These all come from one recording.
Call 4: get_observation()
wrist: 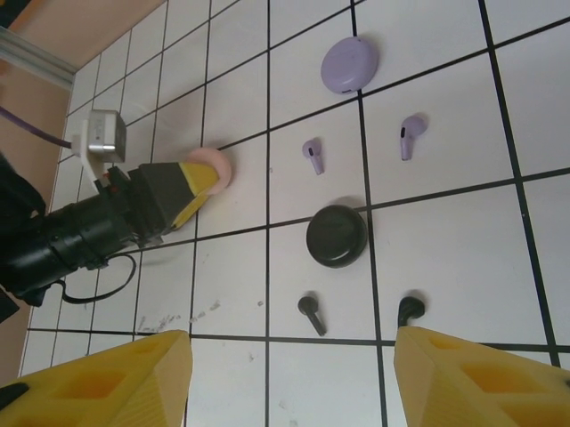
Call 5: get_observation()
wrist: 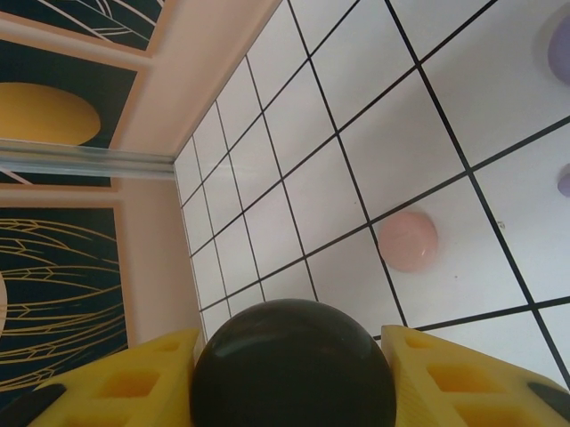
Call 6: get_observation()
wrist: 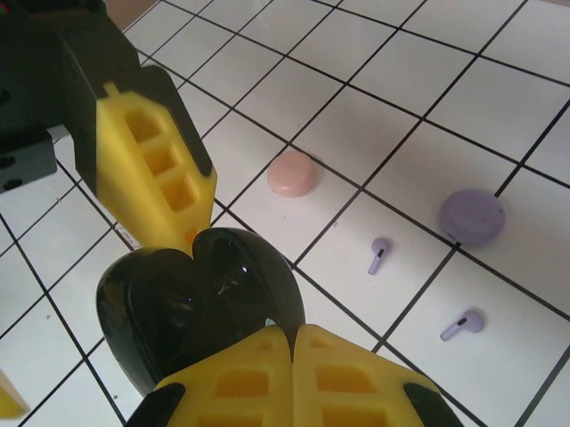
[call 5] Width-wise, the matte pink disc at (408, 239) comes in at 48 mm.
